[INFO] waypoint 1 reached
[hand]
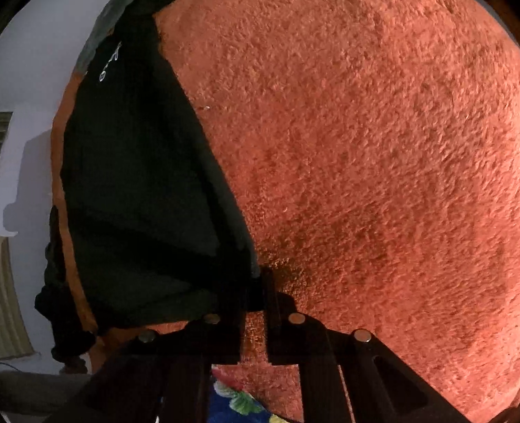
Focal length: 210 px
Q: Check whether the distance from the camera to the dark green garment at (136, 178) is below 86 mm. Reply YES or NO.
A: NO
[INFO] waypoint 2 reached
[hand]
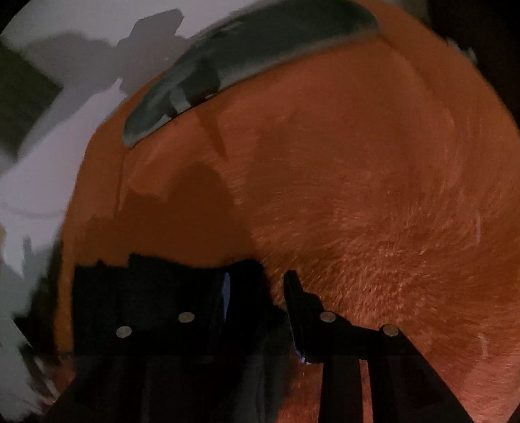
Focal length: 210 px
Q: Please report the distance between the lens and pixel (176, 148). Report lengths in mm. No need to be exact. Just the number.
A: 260
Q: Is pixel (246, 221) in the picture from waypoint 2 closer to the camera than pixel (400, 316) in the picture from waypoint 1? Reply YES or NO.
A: NO
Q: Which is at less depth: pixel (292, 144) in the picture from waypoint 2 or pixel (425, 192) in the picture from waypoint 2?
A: pixel (425, 192) in the picture from waypoint 2
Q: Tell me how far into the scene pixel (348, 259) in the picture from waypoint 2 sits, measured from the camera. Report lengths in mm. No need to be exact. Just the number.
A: 119
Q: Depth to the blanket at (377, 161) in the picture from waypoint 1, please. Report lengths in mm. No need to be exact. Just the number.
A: 80
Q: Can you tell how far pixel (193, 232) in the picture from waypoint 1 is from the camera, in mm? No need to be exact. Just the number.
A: 125
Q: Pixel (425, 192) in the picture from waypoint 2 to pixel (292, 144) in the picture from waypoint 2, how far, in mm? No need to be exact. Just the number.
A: 108
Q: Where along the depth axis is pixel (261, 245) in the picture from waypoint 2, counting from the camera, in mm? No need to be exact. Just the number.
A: 150
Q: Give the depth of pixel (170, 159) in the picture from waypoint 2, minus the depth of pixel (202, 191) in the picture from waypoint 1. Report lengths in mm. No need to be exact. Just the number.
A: 134
